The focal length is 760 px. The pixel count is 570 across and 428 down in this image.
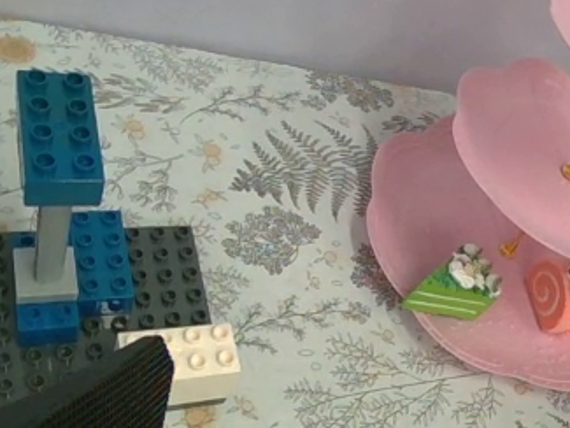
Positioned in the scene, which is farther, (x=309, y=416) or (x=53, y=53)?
(x=53, y=53)

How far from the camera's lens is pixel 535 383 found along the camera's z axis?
1.711 feet

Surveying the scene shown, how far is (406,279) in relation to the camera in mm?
545

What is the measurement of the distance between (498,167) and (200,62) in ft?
0.896

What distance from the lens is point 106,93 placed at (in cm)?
59.4

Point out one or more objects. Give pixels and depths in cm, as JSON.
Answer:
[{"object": "green cake slice", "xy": [453, 285], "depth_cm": 51.7}, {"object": "pink roll", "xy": [562, 297], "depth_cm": 54.0}]

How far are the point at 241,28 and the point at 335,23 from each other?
0.257ft

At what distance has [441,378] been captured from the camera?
0.521 metres

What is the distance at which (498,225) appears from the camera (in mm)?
613

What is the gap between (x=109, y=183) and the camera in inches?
21.57

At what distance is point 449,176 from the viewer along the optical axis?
63.1 cm

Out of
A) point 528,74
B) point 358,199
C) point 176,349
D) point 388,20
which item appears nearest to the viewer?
point 176,349

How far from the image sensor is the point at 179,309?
492 millimetres

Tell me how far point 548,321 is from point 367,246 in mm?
151

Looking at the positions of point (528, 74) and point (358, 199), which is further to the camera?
point (358, 199)

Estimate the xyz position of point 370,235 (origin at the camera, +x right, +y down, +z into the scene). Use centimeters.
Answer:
(6.5, 1.6, 55.4)

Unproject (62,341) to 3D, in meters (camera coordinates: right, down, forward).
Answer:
(-0.126, 0.074, 0.459)
